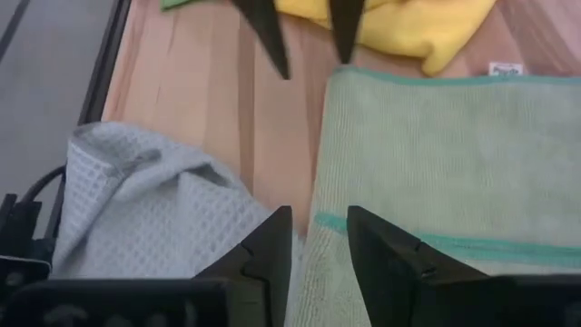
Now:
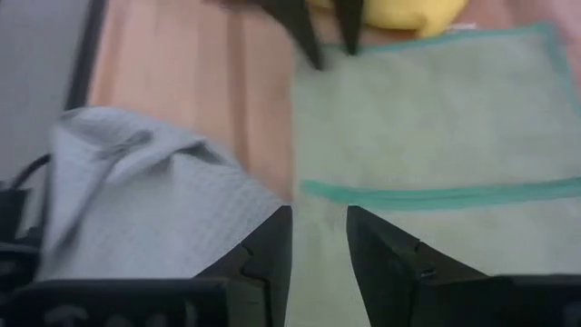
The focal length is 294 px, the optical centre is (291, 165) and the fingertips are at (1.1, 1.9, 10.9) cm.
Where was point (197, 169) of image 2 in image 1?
[203, 189]
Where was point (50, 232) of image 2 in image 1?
[60, 244]
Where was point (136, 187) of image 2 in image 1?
[144, 204]
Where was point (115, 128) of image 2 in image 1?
[127, 145]
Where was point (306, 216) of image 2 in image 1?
[318, 249]
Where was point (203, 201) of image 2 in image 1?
[208, 221]
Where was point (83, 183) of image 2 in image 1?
[93, 197]
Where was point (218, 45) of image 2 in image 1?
[229, 66]
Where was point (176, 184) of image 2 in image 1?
[182, 204]
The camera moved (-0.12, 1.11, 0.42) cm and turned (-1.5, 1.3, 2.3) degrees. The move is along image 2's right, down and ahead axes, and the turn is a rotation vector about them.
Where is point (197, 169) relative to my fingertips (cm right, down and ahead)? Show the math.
Match in image 1: (203, 189)
Lens distortion: small
Without the rotation = (203, 189) rotated by (1.5, -1.3, -2.3) degrees = (197, 185)
Shift in y = 185 - 169 = 16 px
Pixels from centre = 185 - 165 = 20 px
Depth = (focal length * move down - pixels from centre * move ahead) / shift = (294 * 1.11 - 20 * 0.42) / 16 = (326.34 - 8.4) / 16 = 317.94 / 16 = 19.9 cm
Right of the camera = (x - centre x) * depth / focal length = (197 - 291) * 19.9 / 294 = -6.4 cm
Down from the camera = (y - centre y) * depth / focal length = (169 - 165) * 19.9 / 294 = 0.3 cm
Offset = (right, down, depth) - fingertips = (-6.4, 0.3, 19.9) - (1.1, 1.9, 10.9) = (-7.5, -1.6, 9.0) cm
If I closed now, would that point be between the fingertips? no
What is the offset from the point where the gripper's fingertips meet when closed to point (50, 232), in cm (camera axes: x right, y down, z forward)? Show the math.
Match in image 1: (60, 244)
Lens distortion: small
Without the rotation = (60, 244) rotated by (1.5, -1.3, -2.3) degrees = (54, 247)
Shift in y = 247 - 232 = 15 px
Pixels from centre = 247 - 165 = 82 px
Depth = (focal length * move down - pixels from centre * move ahead) / shift = (294 * 1.11 - 82 * 0.42) / 15 = (326.34 - 34.44) / 15 = 291.9 / 15 = 19.5 cm
Right of the camera: about -16.2 cm
Down from the camera: about 4.5 cm
Offset = (right, down, depth) - fingertips = (-16.2, 4.5, 19.5) - (1.1, 1.9, 10.9) = (-17.3, 2.6, 8.6) cm
If I closed now, would that point be between the fingertips? no
